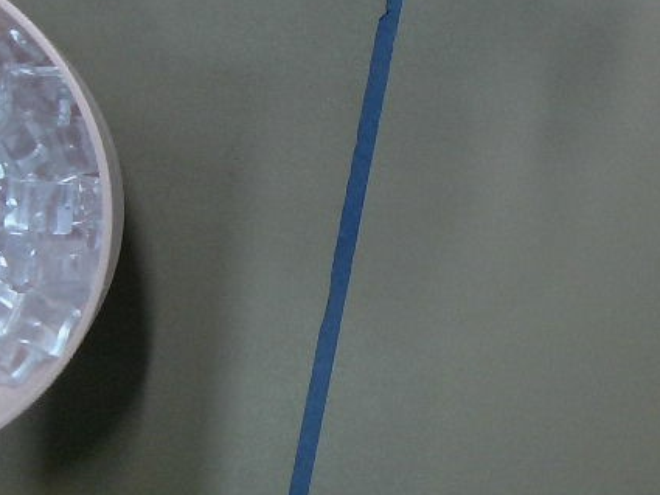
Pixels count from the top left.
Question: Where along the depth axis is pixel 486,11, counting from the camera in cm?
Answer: Approx. 35.4 cm

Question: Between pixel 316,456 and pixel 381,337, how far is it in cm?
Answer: Approx. 7.2 cm

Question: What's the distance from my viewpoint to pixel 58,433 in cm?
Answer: Approx. 38.9 cm

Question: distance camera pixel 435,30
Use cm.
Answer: Approx. 35.6 cm

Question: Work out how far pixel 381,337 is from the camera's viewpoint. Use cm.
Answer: Approx. 37.7 cm

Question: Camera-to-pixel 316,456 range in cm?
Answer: Approx. 38.6 cm

